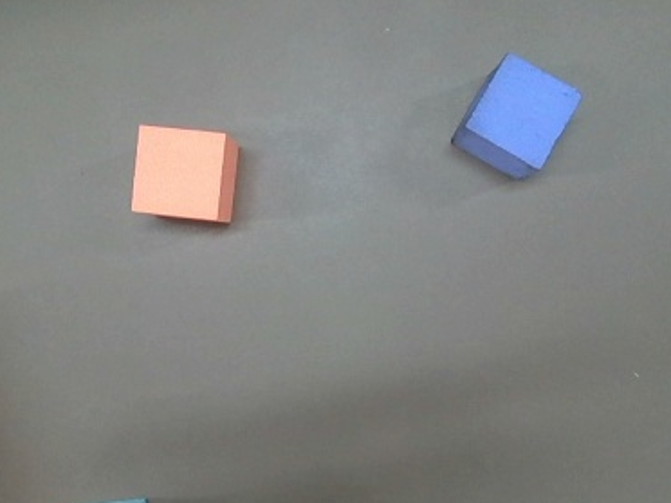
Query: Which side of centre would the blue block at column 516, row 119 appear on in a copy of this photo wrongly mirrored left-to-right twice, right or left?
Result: right
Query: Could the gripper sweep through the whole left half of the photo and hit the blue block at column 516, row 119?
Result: no
